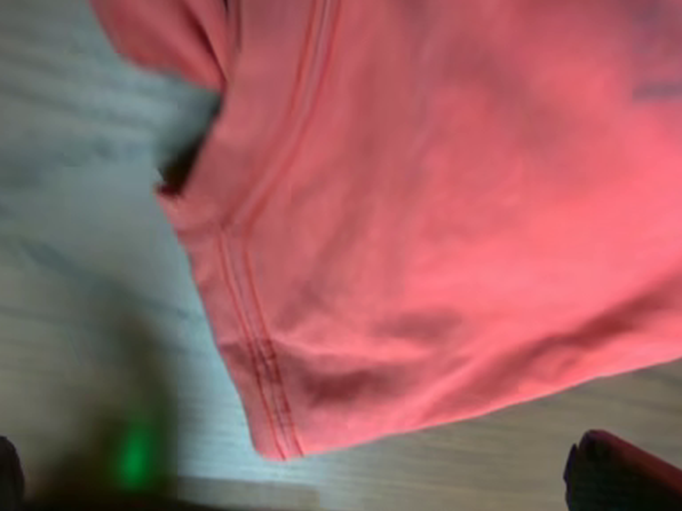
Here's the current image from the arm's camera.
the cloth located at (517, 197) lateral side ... right
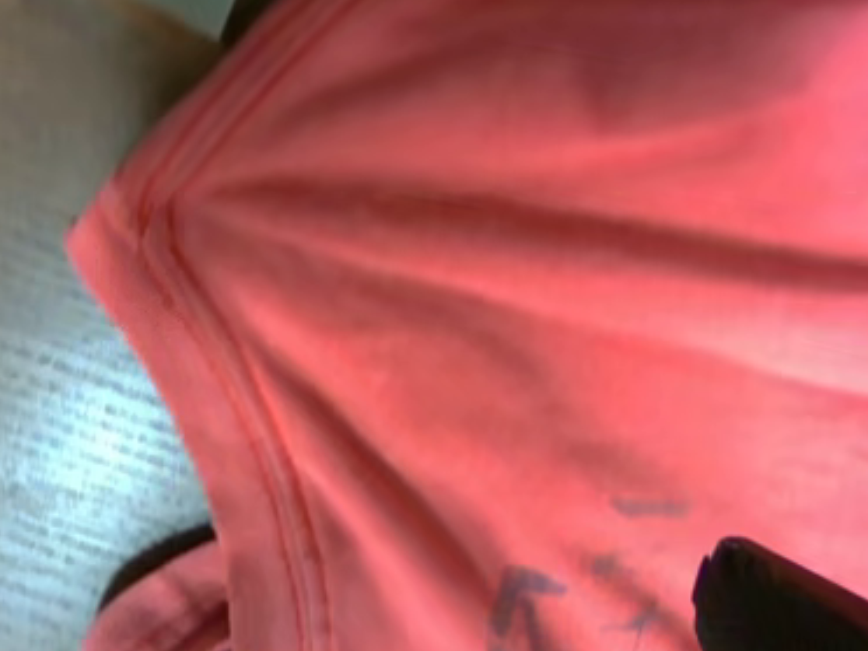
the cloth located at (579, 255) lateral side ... right
